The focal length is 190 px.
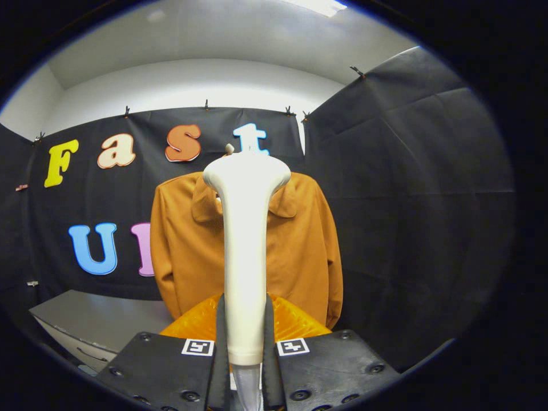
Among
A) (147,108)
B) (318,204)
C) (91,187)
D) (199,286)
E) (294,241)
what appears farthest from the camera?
(147,108)

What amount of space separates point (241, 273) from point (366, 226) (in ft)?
2.539

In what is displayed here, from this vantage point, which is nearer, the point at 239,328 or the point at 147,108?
the point at 239,328

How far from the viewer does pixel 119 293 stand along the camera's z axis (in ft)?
2.003

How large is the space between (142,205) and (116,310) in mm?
602

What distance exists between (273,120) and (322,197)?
95.4 cm

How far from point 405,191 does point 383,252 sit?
28.6 centimetres

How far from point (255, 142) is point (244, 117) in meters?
0.221

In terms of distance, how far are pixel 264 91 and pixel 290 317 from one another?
156.9cm

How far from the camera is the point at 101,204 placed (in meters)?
0.639

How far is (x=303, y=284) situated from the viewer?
0.389 metres

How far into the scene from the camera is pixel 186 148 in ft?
2.897

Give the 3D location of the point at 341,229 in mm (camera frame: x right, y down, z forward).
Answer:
(346, 137, 907)

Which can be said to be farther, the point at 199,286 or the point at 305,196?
the point at 305,196

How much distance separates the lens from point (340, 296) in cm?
44.8

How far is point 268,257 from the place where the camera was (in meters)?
0.377

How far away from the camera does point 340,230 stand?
0.911 meters

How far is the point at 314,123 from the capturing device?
1130 millimetres

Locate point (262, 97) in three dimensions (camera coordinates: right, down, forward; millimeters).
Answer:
(-51, -930, 1181)

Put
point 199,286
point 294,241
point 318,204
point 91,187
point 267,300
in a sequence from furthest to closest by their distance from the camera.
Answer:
point 91,187 → point 318,204 → point 294,241 → point 199,286 → point 267,300

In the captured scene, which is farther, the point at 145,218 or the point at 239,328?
the point at 145,218

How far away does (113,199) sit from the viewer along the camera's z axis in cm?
67.4

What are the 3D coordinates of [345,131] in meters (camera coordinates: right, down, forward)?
(0.387, -0.446, 0.865)
